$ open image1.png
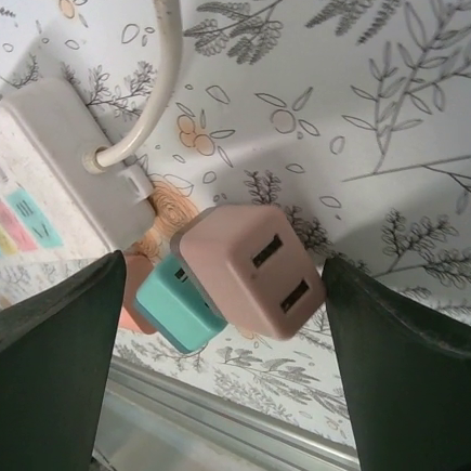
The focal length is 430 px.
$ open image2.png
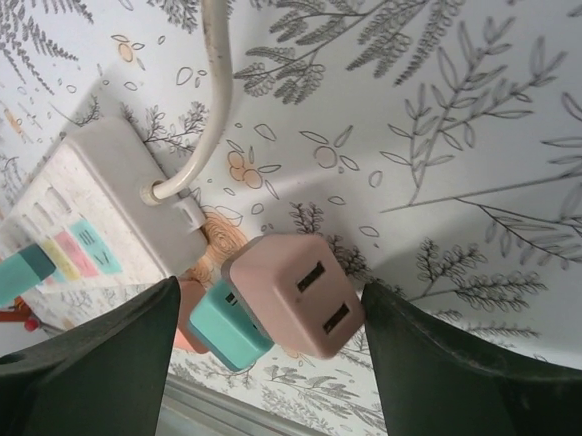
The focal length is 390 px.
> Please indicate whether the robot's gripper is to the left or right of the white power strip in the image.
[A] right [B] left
[A]
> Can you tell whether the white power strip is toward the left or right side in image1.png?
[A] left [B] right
[A]
